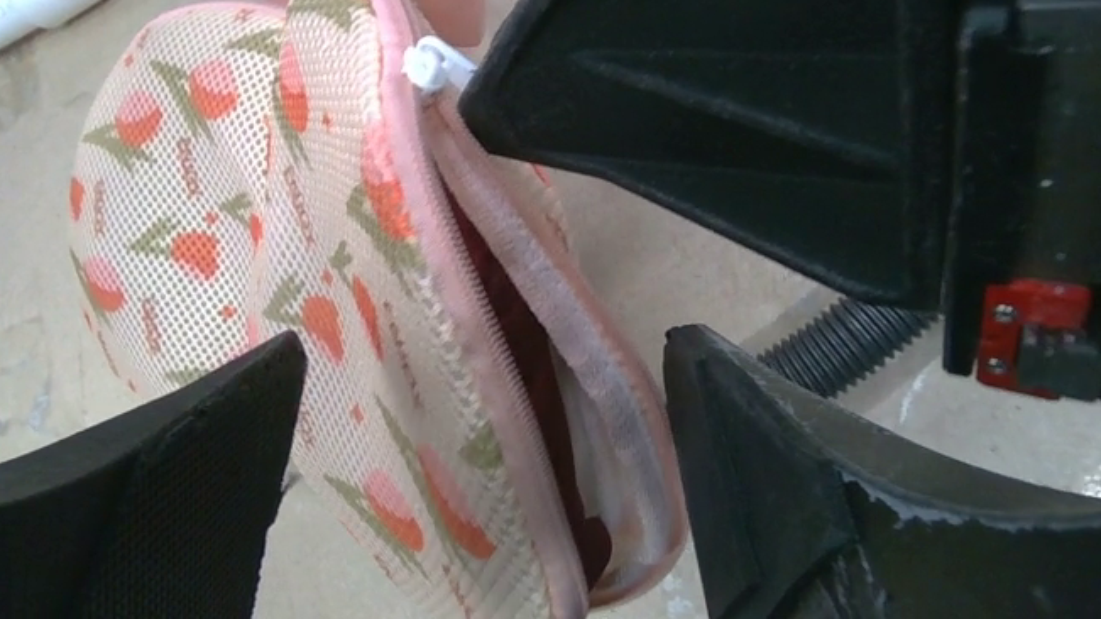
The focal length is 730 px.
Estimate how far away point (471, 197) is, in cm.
12.6
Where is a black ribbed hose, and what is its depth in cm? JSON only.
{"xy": [829, 356], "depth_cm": 22.6}
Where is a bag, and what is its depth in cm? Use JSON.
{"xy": [479, 356], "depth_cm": 11.7}
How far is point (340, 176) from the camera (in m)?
0.15
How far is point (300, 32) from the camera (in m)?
0.17
